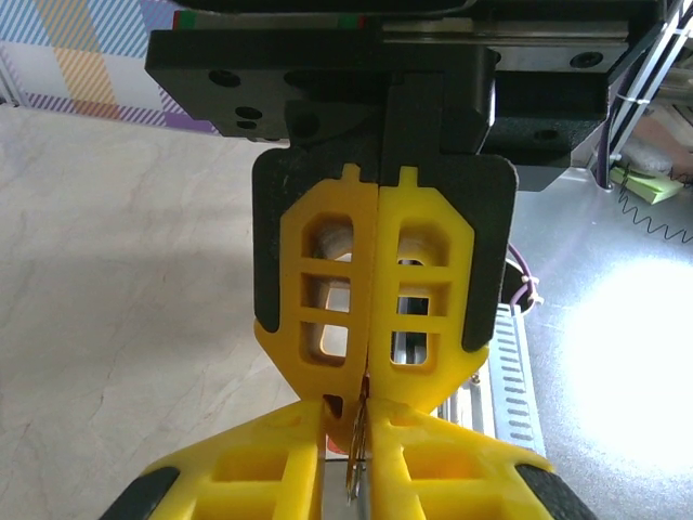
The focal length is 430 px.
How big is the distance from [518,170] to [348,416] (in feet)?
0.273

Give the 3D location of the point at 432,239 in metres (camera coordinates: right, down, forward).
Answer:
(0.019, -0.004, 0.089)

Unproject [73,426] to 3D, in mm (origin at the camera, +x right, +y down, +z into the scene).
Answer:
(-217, 134, 341)

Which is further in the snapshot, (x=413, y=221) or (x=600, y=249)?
(x=600, y=249)

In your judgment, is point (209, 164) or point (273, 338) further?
point (209, 164)

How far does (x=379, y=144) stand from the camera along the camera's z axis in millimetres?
84

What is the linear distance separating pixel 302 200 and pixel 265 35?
34 mm

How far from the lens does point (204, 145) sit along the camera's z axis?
0.656 m

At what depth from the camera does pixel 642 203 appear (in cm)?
61.2

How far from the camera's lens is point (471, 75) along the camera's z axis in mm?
80

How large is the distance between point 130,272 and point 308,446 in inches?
17.79

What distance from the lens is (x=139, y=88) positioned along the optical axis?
73.6 centimetres

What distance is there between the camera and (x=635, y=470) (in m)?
0.348

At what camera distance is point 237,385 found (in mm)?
377

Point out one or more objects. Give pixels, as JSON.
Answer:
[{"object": "keyring", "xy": [354, 468]}]

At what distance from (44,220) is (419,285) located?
568 mm

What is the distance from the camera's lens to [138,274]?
1.510ft

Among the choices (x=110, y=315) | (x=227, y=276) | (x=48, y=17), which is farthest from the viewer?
(x=48, y=17)
